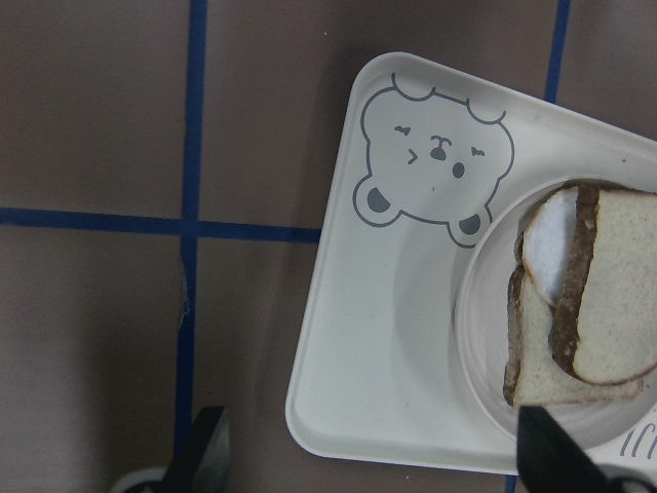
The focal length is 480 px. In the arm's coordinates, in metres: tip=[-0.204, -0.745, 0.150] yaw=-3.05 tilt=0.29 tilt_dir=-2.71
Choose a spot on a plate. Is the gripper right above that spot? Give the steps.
Plate: at (596, 423)
Where the gripper would land: (290, 334)
Error right in the image ≈ 0.239 m
Error up in the image ≈ -0.088 m
Image right, in the arm's axes = (cos(yaw), sin(yaw)) = (cos(-3.05), sin(-3.05)) = (-0.996, -0.091)
Image up, in the arm's axes = (-sin(yaw), cos(yaw)) = (0.091, -0.996)
Move = error right × image right + error up × image up = 0.239 × (-0.996, -0.091) + (-0.088) × (0.091, -0.996) = (-0.246, 0.066) m
New position = tip + move = (-0.204, -0.745) + (-0.246, 0.066) = (-0.450, -0.679) m
Distance to move = √((-0.246)² + 0.066²) = 0.255 m
Lined up (within 0.02 m)? 0.255 ≥ 0.02, so no
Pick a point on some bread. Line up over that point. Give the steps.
Bread: at (603, 338)
Where the gripper would land: (290, 334)
Error right in the image ≈ 0.205 m
Error up in the image ≈ -0.011 m
Image right, in the arm's axes = (cos(yaw), sin(yaw)) = (cos(-3.05), sin(-3.05)) = (-0.996, -0.091)
Image up, in the arm's axes = (-sin(yaw), cos(yaw)) = (0.091, -0.996)
Move = error right × image right + error up × image up = 0.205 × (-0.996, -0.091) + (-0.011) × (0.091, -0.996) = (-0.205, -0.008) m
New position = tip + move = (-0.204, -0.745) + (-0.205, -0.008) = (-0.409, -0.753) m
Distance to move = √((-0.205)² + (-0.008)²) = 0.205 m
Lined up before the move (within 0.02 m)? 0.205 ≥ 0.02, so no
